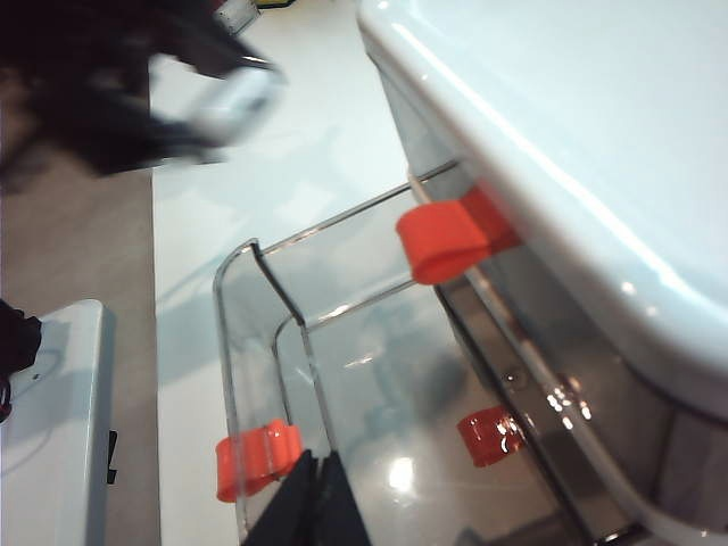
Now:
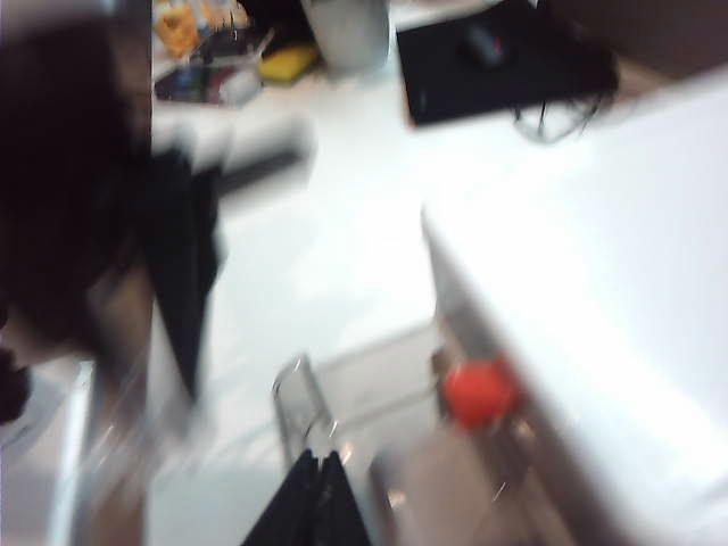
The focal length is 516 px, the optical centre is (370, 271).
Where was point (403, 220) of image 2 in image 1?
hidden
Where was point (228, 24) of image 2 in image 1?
out of view
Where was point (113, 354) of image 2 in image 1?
moved
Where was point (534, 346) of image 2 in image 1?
[515, 137]
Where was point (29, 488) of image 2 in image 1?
[42, 436]
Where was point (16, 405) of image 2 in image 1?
[26, 355]
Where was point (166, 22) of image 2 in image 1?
out of view
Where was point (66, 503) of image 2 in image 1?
[79, 448]
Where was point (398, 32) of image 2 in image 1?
out of view
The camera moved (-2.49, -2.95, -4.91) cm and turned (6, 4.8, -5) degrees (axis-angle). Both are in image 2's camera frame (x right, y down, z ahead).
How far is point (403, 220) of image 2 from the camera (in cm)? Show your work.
Match in image 1: hidden, so can't triangulate
Depth by eye ≈ 57.8 cm
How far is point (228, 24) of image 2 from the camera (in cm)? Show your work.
Match in image 1: out of view, so can't triangulate
Depth by eye ≈ 106.8 cm
